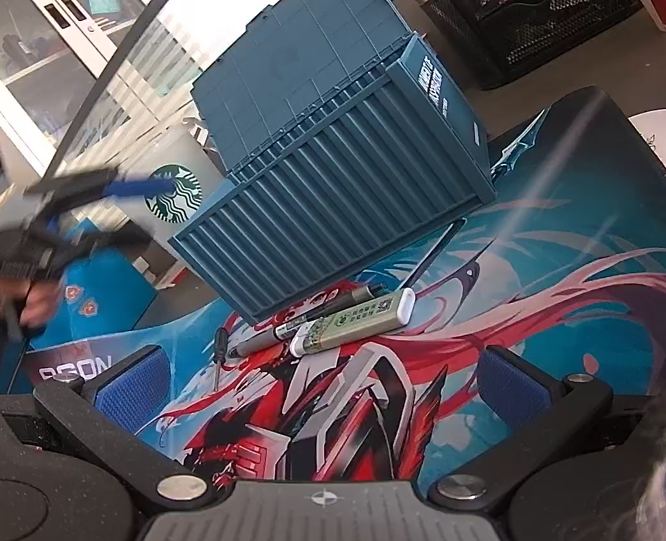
[INFO] the surface at (41, 54) depth (from camera): 1.102m
[INFO] distance camera to the surface at (322, 9): 0.350m
[INFO] camera depth of the surface at (296, 71): 0.375m
[INFO] depth to the surface at (249, 29): 0.387m
[INFO] the surface at (376, 238) depth from viewpoint: 0.304m
